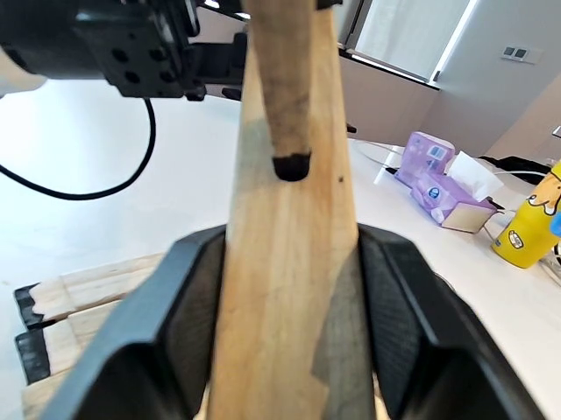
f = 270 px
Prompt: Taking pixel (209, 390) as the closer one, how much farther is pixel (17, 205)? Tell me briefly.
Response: Seen from the camera, pixel (17, 205) lies further off than pixel (209, 390) by about 0.186 meters.

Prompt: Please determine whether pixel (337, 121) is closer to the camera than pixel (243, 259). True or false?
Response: False.

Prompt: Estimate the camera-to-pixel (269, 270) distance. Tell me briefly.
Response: Seen from the camera, pixel (269, 270) lies at a depth of 0.081 meters.

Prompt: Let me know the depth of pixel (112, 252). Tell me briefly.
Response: Looking through the camera, pixel (112, 252) is about 0.242 meters away.

